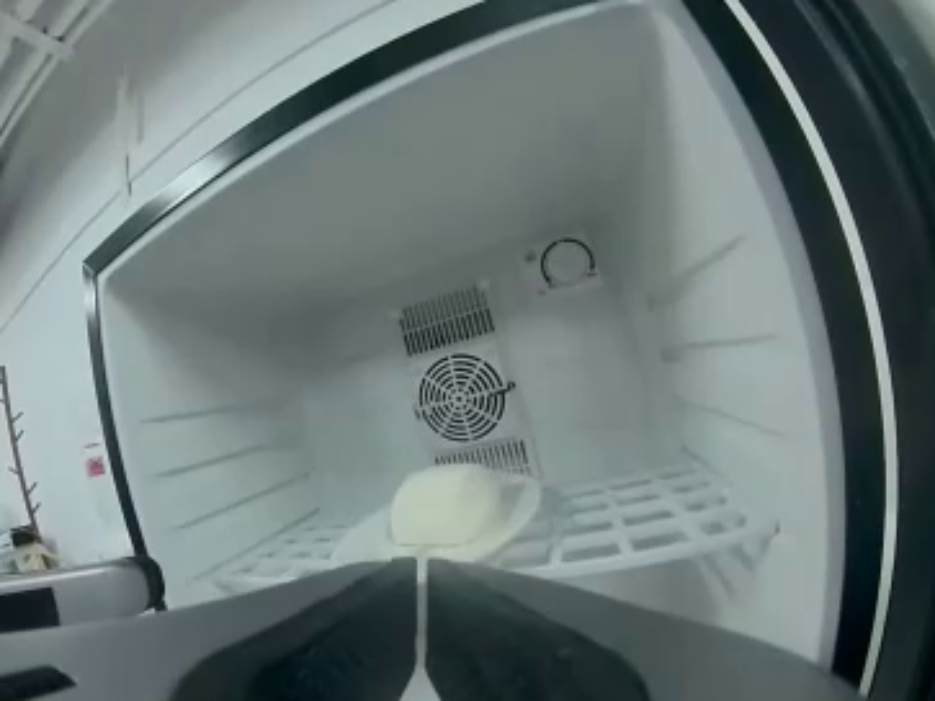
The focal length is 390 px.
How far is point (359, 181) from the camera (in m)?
0.209
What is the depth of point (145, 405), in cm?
24.2
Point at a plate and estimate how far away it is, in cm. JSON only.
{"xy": [516, 516], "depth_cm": 21.8}
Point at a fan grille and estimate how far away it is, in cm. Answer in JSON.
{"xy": [457, 395], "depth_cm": 34.6}
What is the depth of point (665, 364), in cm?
26.9
